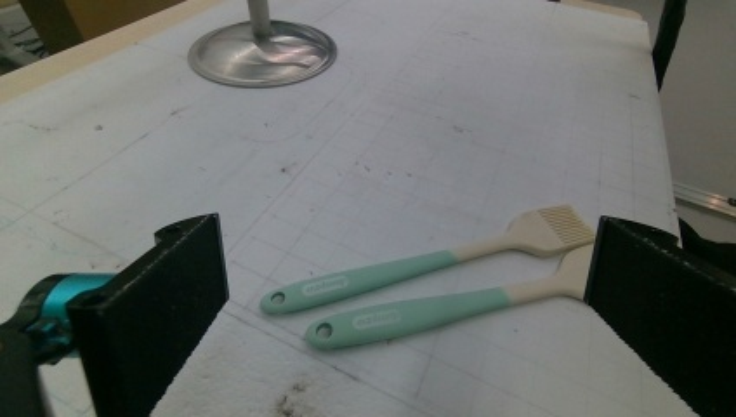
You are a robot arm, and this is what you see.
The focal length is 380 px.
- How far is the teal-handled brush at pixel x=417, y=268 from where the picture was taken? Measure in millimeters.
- 213 millimeters
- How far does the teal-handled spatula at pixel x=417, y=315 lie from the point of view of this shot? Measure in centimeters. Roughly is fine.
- 19 centimeters
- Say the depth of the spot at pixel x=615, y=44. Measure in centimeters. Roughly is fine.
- 45 centimeters
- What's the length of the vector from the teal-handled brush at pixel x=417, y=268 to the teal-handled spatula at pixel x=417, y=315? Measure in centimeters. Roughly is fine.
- 3 centimeters
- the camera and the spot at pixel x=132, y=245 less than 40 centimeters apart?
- yes
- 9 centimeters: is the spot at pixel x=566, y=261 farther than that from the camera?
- yes
